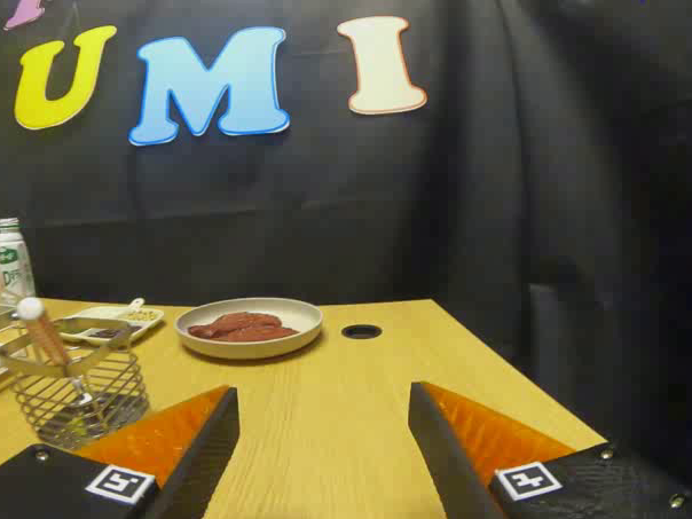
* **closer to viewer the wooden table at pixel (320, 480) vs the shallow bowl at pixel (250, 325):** wooden table
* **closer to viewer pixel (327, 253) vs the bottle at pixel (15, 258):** bottle at pixel (15, 258)
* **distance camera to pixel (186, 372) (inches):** 14
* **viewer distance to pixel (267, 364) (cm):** 40
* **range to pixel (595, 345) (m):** 0.57
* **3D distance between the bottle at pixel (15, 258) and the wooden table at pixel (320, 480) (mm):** 569
